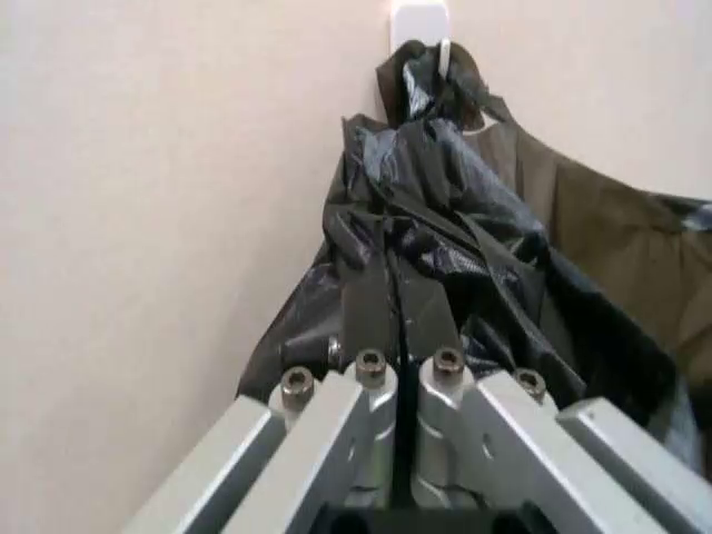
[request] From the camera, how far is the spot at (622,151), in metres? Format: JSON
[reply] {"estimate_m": 0.379}
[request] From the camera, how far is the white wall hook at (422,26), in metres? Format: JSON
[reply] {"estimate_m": 0.268}
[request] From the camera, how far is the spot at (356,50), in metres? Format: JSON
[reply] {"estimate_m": 0.258}
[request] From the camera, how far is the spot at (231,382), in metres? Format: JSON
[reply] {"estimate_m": 0.282}
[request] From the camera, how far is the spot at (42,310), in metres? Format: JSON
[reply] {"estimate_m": 0.226}
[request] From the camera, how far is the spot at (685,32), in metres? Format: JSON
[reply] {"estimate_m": 0.373}
